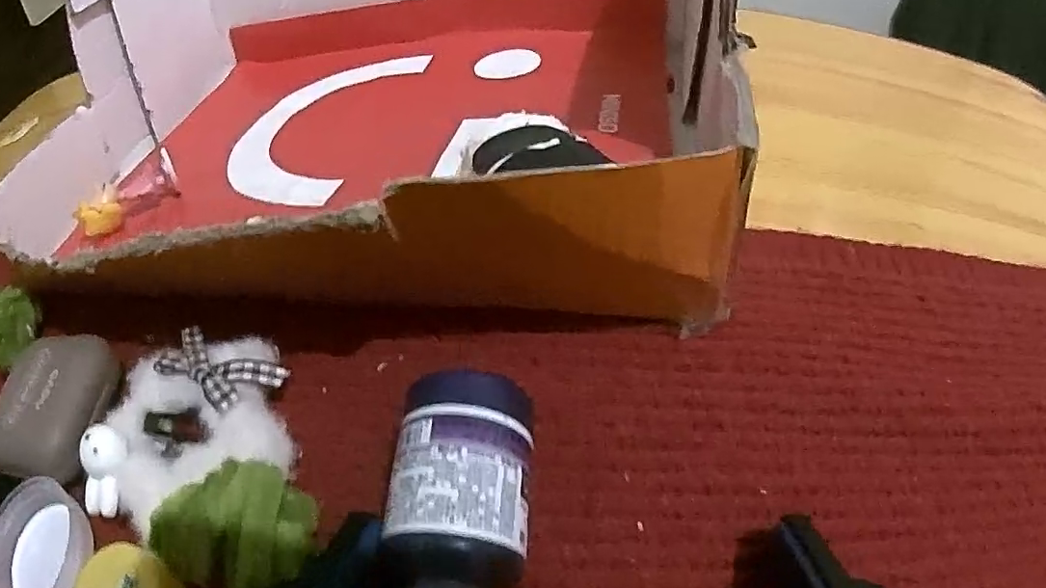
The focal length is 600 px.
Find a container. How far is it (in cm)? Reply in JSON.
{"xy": [453, 526], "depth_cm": 9.8}
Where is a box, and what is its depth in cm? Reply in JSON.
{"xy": [303, 40], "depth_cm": 28.1}
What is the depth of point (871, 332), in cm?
15.5
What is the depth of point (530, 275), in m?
0.137
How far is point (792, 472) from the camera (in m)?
0.129
